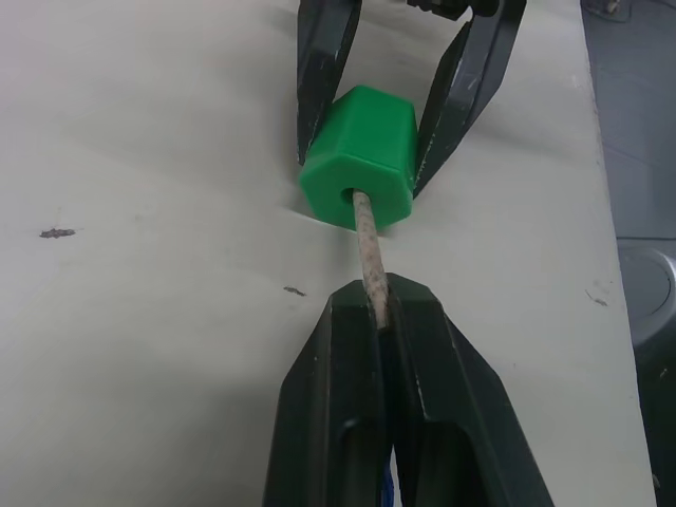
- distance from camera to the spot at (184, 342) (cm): 10.1
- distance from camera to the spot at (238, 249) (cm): 11.7
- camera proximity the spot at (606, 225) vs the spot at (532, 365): spot at (532, 365)
